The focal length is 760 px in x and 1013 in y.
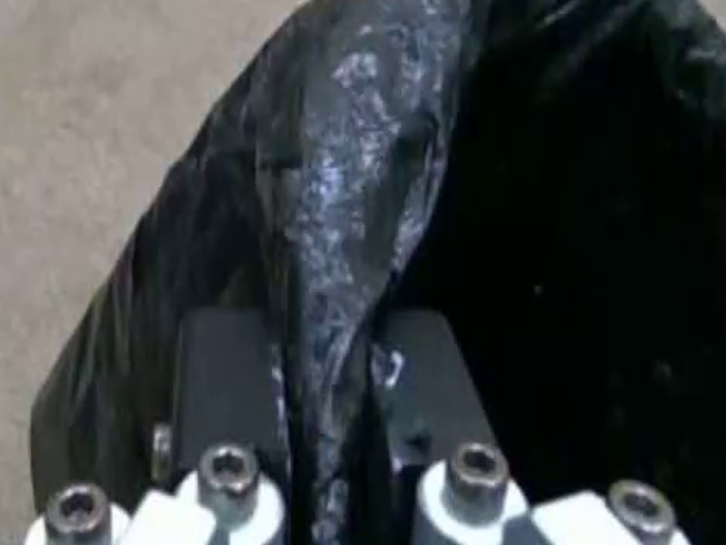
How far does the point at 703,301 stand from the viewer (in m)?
0.226

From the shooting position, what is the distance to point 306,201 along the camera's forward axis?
0.344 feet

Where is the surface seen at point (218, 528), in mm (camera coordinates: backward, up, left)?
(-73, -19, 14)

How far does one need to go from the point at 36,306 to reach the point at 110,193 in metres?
0.098

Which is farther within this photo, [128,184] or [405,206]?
[128,184]

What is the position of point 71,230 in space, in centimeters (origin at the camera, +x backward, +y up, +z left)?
(-50.1, 2.2, 20.1)

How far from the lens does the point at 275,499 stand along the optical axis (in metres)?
0.084

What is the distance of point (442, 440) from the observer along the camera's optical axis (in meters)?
0.090

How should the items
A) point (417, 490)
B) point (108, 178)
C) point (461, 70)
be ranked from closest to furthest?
1. point (417, 490)
2. point (461, 70)
3. point (108, 178)

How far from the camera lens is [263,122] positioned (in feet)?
0.387

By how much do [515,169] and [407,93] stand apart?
0.089 m

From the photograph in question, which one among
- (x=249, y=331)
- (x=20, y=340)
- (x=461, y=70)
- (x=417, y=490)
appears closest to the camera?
(x=417, y=490)

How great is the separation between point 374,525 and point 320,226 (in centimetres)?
3.1

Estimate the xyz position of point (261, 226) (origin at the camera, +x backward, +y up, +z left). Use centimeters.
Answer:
(-11.1, 0.5, 1.5)

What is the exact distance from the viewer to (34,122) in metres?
0.544

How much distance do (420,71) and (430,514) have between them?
0.060m

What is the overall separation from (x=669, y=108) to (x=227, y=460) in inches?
6.28

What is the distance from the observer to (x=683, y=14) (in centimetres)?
19.8

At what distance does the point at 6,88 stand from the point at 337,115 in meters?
0.527

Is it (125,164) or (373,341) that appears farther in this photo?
(125,164)

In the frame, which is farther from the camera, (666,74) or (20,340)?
(20,340)

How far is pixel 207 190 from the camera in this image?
0.415 ft

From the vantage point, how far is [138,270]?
14.3 centimetres
